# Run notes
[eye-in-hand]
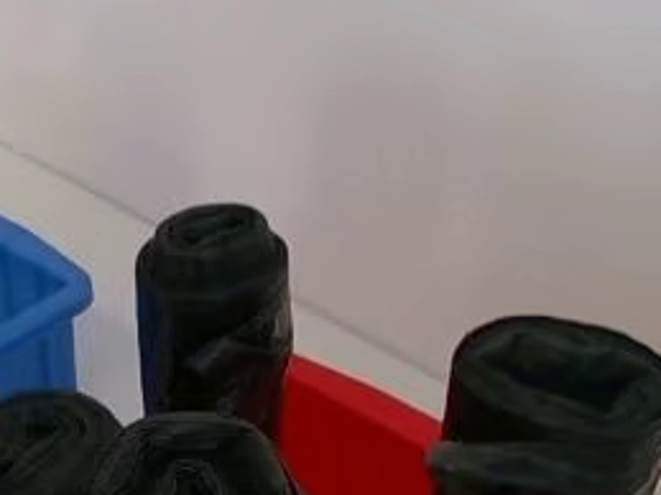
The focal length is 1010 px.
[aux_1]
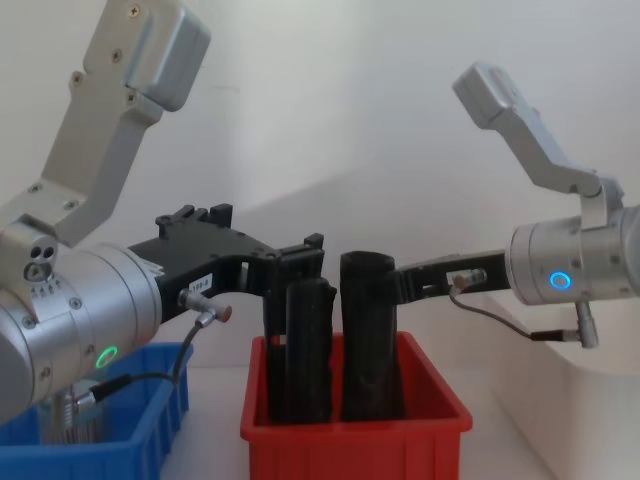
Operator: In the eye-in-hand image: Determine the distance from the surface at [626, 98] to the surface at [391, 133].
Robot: 10 cm
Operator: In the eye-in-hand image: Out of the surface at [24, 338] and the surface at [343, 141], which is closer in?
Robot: the surface at [24, 338]
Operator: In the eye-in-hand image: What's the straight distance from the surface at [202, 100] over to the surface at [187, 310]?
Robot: 24 cm
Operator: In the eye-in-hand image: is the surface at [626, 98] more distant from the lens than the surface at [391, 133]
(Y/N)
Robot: N
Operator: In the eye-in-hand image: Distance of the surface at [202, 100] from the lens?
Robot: 48 cm
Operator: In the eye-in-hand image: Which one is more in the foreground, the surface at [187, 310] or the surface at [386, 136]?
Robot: the surface at [187, 310]
